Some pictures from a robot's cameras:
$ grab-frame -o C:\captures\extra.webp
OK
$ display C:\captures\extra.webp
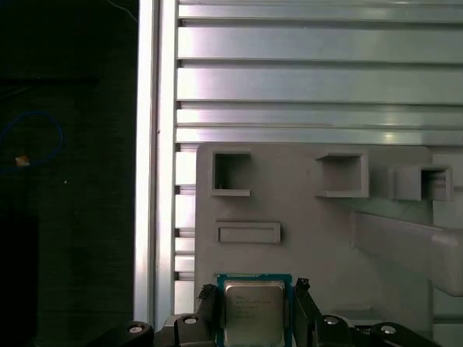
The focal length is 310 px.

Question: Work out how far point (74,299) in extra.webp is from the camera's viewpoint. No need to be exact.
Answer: Approximately 113 cm

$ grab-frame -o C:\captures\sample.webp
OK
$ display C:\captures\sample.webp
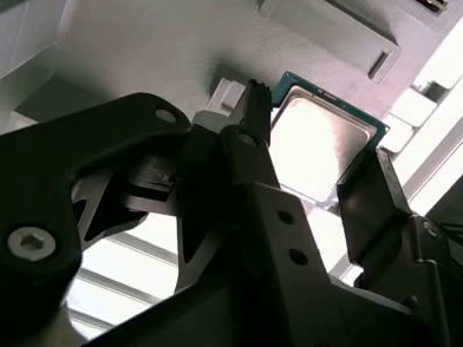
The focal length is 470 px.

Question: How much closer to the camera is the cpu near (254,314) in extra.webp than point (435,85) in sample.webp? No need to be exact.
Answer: 6 cm

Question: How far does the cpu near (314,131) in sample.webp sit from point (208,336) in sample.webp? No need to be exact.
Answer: Approximately 9 cm

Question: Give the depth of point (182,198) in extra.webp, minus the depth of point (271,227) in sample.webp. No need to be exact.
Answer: 20 cm

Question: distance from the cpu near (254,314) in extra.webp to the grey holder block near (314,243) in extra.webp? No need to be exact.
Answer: Approximately 15 cm

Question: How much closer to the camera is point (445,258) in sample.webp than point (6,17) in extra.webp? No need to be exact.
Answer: 107 cm

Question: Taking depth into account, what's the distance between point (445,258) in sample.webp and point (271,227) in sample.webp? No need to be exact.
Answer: Approximately 5 cm

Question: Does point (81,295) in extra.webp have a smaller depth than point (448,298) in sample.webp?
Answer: No

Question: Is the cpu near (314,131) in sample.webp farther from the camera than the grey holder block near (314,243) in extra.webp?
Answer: No

